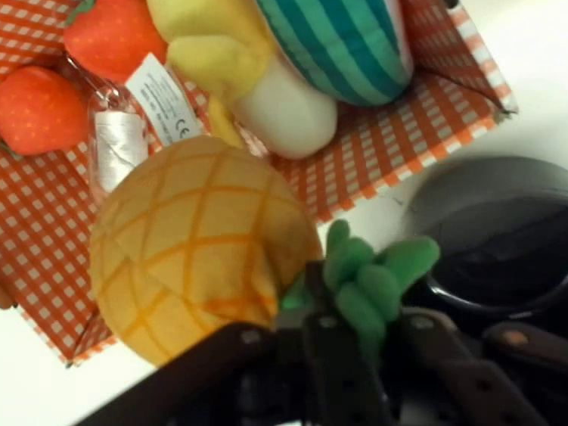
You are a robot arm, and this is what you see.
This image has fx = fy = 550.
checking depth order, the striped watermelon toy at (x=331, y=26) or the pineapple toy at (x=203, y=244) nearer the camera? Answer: Looking at the striped watermelon toy at (x=331, y=26) and the pineapple toy at (x=203, y=244), the camera sits closer to the pineapple toy.
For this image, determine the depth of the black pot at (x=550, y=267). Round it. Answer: Along the camera's viewing axis, the black pot at (x=550, y=267) is 13 inches out.
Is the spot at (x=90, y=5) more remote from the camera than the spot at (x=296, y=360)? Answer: yes
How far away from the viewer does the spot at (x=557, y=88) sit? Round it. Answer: The distance between the lens and the spot at (x=557, y=88) is 12 inches.
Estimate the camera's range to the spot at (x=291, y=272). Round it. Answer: The camera sees the spot at (x=291, y=272) at a depth of 7 inches.
